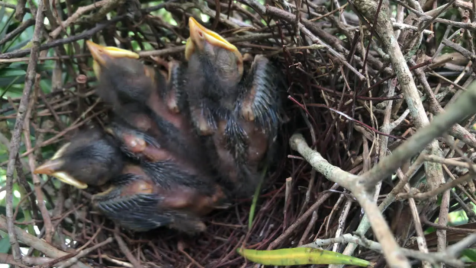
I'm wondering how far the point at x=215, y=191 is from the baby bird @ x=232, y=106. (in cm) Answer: 4.4
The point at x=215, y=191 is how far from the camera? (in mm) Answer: 249
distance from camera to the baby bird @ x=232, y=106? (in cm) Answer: 24.2
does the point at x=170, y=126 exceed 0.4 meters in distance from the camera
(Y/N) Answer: N.
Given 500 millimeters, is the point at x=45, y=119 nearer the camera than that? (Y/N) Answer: Y.
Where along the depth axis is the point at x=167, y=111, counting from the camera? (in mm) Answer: 247
